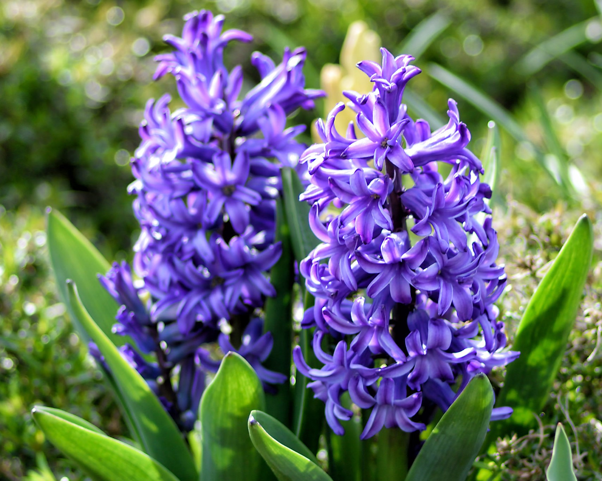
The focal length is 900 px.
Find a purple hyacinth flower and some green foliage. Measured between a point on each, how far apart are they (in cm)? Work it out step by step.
Purple hyacinth flower: at (227, 188), depth ≈ 31.9 cm
Green foliage: at (546, 332), depth ≈ 31.2 cm
Gap across the image ≈ 12.2 cm
Depth gap = 31.9 − 31.2 = 0.7 cm
Distance = √(gap across the image² + depth gap²) = √(12.2² + 0.7²) = 12.2 cm
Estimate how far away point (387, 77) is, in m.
0.283
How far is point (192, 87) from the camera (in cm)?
32.6
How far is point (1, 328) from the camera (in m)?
0.444
